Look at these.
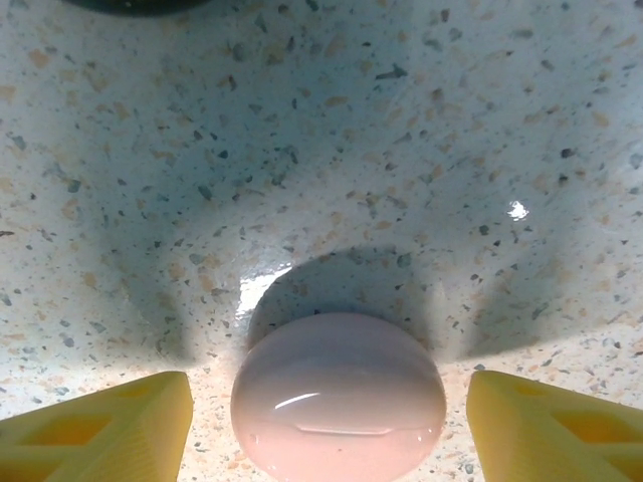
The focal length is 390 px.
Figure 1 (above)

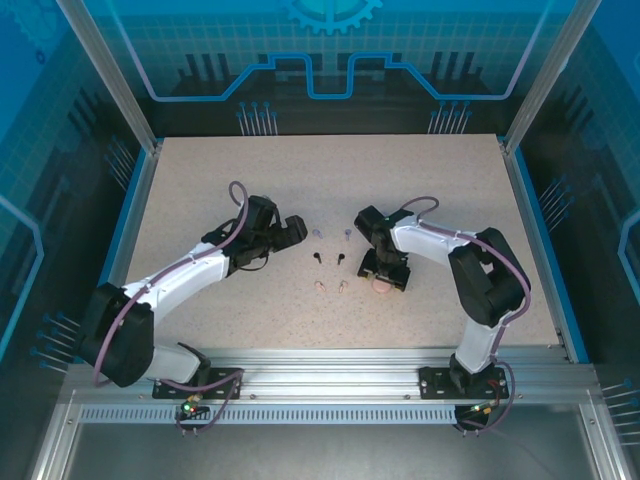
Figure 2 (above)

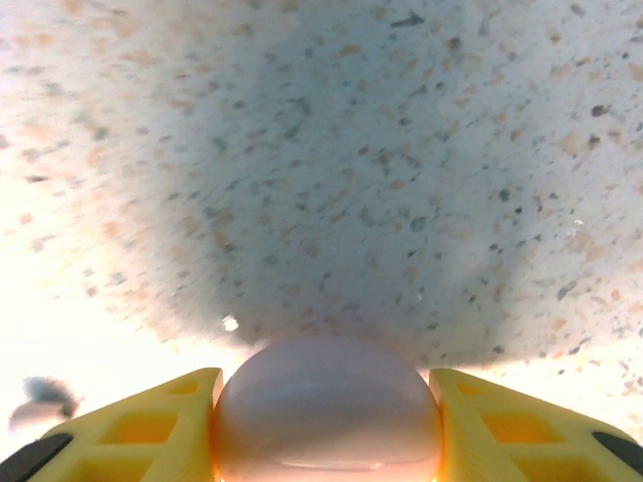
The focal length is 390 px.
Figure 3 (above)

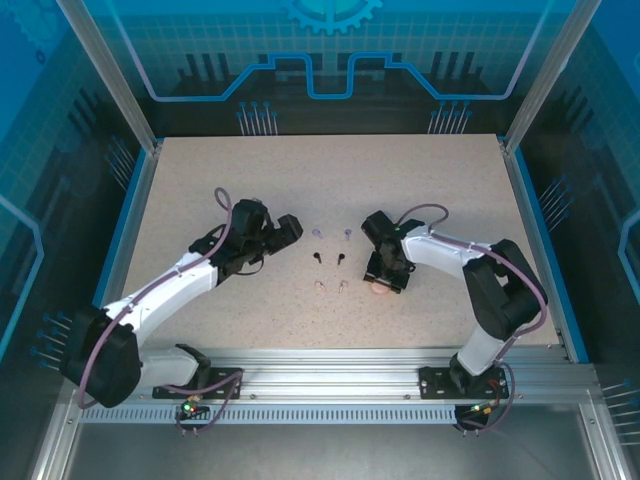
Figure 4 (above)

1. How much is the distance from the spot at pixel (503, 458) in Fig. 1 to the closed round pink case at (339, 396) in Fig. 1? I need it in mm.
Estimated: 34mm.
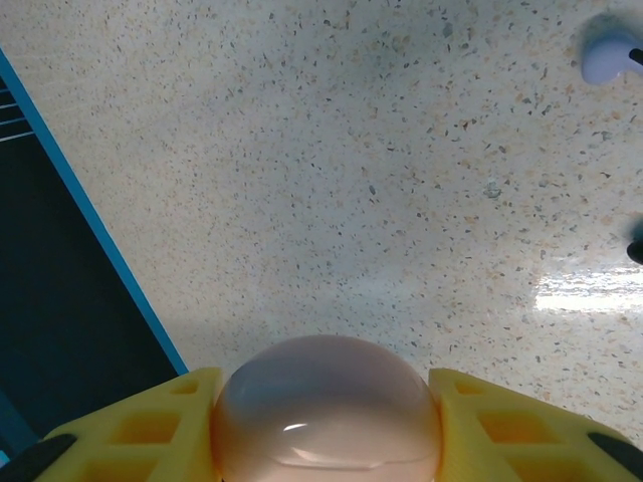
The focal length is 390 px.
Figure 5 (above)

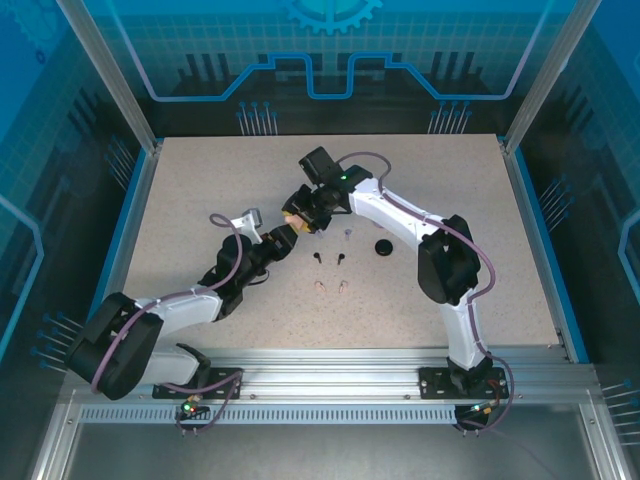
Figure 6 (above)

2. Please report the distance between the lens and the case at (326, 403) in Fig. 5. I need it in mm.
The depth is 73mm.
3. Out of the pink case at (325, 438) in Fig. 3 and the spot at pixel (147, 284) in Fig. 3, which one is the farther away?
That's the spot at pixel (147, 284) in Fig. 3.
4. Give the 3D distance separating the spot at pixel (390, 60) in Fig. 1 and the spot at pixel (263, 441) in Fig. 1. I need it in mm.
About 79mm apart.
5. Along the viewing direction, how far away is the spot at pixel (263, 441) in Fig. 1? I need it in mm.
Roughly 83mm.
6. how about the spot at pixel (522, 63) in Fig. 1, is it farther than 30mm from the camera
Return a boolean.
true
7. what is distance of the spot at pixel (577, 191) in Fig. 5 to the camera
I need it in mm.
Depth: 158mm.
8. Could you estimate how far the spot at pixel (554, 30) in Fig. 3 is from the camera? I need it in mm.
The depth is 65mm.
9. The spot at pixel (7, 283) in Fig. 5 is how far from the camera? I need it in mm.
Roughly 470mm from the viewpoint.
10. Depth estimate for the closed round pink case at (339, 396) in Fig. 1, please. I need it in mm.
Roughly 79mm from the viewpoint.
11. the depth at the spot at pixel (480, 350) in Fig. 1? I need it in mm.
The camera is 98mm from the spot at pixel (480, 350) in Fig. 1.
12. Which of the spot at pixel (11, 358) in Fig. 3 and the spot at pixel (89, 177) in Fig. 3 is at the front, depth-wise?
It looks like the spot at pixel (89, 177) in Fig. 3 is nearer.
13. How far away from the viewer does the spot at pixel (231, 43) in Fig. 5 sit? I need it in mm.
231mm.
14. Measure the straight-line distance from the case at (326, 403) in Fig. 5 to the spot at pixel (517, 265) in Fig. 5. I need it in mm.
About 149mm.
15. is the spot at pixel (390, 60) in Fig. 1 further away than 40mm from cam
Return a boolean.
true
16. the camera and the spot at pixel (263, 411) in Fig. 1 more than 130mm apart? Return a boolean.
false
